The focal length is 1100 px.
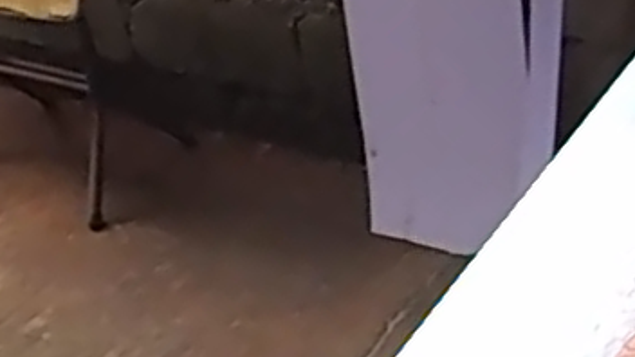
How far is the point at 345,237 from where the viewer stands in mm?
2081

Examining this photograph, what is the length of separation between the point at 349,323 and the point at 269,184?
0.472 meters

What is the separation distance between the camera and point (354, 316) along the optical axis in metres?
1.867

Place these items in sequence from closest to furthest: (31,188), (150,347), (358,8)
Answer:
1. (150,347)
2. (358,8)
3. (31,188)

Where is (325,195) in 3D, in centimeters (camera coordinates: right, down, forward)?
(1.6, 3.3, 215.7)

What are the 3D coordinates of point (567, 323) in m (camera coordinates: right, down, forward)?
(0.132, 0.077, 0.575)

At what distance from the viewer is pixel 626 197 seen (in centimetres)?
67.2

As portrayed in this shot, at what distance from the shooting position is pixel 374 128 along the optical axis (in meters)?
2.096

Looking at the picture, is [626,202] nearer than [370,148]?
Yes

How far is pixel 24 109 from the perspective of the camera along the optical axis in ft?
9.050

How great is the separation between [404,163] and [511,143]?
0.222 meters

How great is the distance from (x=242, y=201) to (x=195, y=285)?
11.01 inches

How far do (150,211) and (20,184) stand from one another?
28.1 centimetres

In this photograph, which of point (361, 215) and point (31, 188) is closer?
point (361, 215)

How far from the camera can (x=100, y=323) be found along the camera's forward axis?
191.3cm

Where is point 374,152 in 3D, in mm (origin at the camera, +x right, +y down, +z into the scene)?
(107, -49, 2078)

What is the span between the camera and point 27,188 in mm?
2361

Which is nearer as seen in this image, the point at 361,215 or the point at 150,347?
the point at 150,347

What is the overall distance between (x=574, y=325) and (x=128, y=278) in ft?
5.201

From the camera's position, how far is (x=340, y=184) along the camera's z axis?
215.0 centimetres

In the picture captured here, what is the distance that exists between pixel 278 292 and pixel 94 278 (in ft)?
1.185

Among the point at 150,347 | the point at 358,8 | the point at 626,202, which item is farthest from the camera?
the point at 358,8

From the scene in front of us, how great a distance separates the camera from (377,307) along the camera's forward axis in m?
1.868
